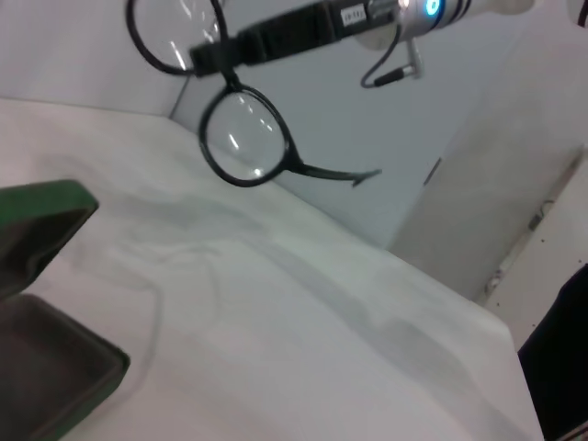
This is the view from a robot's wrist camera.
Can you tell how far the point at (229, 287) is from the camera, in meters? 0.431 meters.
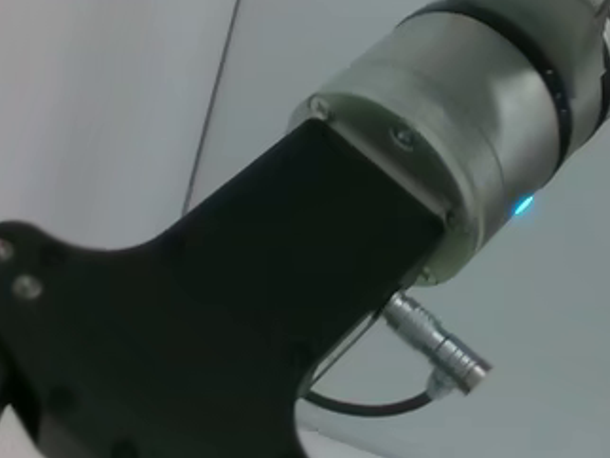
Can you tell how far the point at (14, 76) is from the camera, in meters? 0.664 meters.
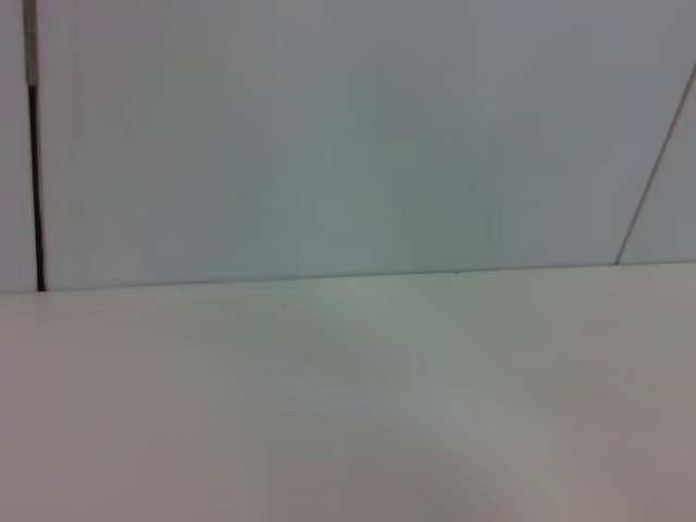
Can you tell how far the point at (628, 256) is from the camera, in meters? 0.493 meters.
